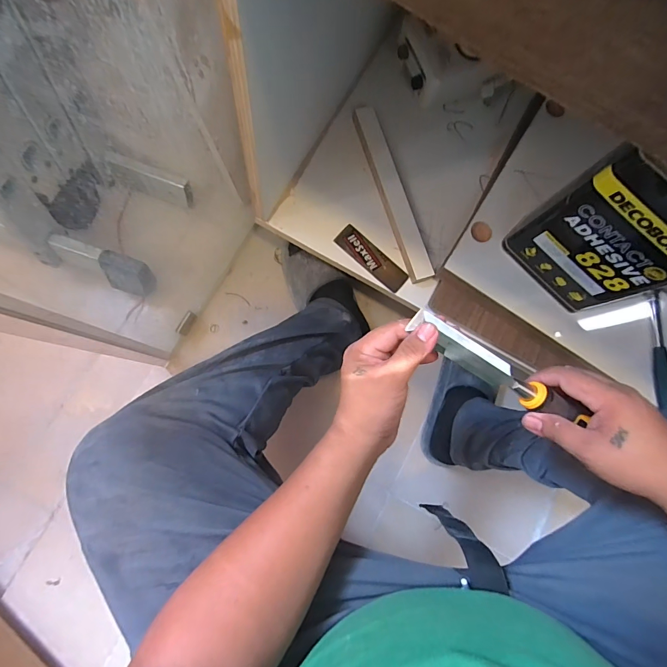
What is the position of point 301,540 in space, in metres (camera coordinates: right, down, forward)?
(-0.026, 0.169, 0.305)

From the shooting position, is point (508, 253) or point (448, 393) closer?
point (508, 253)

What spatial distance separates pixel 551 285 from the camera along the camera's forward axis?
0.58m

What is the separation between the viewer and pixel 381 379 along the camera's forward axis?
0.31 m

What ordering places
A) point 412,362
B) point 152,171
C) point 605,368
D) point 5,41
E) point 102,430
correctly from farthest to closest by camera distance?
point 152,171, point 605,368, point 5,41, point 102,430, point 412,362

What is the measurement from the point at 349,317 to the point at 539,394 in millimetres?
324

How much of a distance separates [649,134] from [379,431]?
266 mm

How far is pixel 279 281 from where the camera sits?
2.411ft

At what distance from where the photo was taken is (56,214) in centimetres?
62.8

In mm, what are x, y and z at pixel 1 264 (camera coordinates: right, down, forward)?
(-603, -125, 682)

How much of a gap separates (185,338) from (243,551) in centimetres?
47.3

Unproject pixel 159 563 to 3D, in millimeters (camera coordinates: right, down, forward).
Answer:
(-152, 201, 328)

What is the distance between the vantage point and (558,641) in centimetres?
26.9

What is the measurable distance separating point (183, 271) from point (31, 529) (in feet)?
1.68

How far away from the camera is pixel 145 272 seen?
0.65 metres

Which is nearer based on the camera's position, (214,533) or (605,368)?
(214,533)

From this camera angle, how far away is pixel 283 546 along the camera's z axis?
299 mm

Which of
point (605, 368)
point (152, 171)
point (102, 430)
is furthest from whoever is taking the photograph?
point (152, 171)

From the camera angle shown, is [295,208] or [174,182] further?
[174,182]

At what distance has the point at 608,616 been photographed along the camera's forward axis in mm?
324

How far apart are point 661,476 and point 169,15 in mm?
517

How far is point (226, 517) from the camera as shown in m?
0.36

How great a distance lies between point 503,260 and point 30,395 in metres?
0.85
